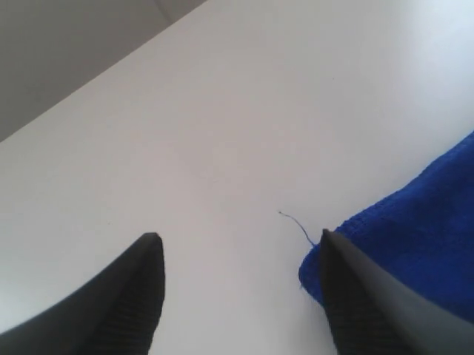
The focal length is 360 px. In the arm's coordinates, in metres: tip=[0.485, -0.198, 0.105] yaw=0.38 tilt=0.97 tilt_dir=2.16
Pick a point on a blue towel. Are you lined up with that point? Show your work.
Blue towel: at (430, 207)
Where the gripper would land, going straight down: (291, 315)
Gap right in the image ≈ 0.082 m
Gap up in the image ≈ 0.050 m
Image right, in the arm's axes = (cos(yaw), sin(yaw)) = (cos(0.38), sin(0.38)) = (0.929, 0.371)
Image up, in the arm's axes = (-sin(yaw), cos(yaw)) = (-0.371, 0.929)
Move = gap right × image right + gap up × image up = 0.082 × (0.929, 0.371) + 0.050 × (-0.371, 0.929) = (0.058, 0.077) m
New position = tip + move = (0.485, -0.198) + (0.058, 0.077) = (0.543, -0.121) m
Length of the move = √(0.058² + 0.077²) = 0.096 m
Lined up (within 0.02 m)? 0.096 ≥ 0.02, so no
